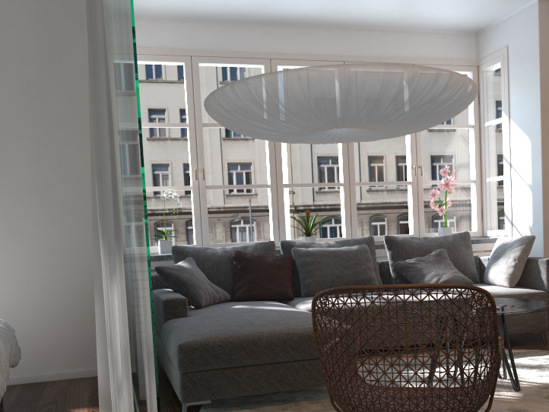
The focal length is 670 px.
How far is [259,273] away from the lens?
16.8 ft

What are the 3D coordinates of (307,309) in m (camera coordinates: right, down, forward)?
(0.23, 0.71, 4.57)

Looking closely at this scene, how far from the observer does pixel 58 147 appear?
4725 millimetres

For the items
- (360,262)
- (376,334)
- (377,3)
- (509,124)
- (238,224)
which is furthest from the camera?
(238,224)

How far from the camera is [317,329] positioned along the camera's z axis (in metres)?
2.48

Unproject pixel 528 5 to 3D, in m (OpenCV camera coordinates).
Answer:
(2.16, -1.70, 5.86)

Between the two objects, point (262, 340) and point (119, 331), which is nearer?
point (119, 331)

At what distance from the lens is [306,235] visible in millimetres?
5910

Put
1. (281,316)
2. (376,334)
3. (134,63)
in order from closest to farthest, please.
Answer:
(134,63) < (376,334) < (281,316)

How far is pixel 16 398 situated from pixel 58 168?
1554 millimetres

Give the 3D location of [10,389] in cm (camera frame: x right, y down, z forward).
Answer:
(-172, 120, 438)

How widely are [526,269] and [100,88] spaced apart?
362 cm

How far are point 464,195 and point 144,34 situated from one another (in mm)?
50434

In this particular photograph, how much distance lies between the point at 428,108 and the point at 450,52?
3505mm

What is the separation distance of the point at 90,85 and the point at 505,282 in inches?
137

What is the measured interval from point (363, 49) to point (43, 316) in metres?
3.66

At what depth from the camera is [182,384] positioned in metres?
3.30

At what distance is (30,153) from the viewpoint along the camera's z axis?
15.4 ft

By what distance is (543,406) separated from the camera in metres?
3.14

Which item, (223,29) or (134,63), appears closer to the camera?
(134,63)

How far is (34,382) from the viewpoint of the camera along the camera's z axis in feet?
15.0

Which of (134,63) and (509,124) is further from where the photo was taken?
(509,124)

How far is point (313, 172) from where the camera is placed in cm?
5678
